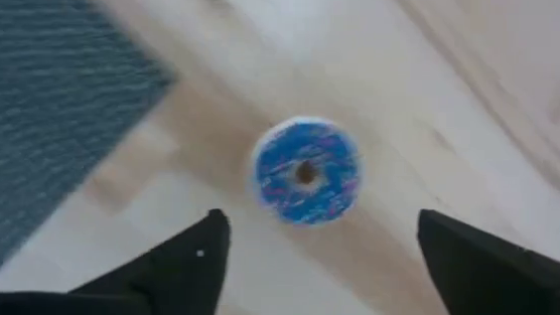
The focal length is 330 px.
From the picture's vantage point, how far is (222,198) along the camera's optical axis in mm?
156

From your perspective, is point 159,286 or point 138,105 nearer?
point 159,286

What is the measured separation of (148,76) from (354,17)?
0.306 ft

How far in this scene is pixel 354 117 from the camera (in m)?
0.151

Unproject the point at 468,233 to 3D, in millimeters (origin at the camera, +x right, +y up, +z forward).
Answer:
(49, -20, 82)

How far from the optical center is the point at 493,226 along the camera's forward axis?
0.163m

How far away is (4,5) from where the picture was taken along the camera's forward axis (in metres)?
0.139

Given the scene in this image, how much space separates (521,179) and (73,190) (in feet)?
0.715

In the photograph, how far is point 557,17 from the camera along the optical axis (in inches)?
5.72

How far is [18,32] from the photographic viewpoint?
0.140 meters

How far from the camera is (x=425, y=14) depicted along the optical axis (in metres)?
0.144

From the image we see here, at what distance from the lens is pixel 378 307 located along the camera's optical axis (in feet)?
0.556

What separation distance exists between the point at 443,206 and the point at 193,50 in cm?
14.0

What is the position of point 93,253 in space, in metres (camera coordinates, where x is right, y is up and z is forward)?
(-0.090, -0.046, 0.159)

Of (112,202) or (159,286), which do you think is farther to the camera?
(112,202)

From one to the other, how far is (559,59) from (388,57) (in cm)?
8.3

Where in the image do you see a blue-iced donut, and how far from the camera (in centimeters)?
(305,172), 14.0 centimeters

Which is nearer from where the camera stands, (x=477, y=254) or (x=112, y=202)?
(x=477, y=254)
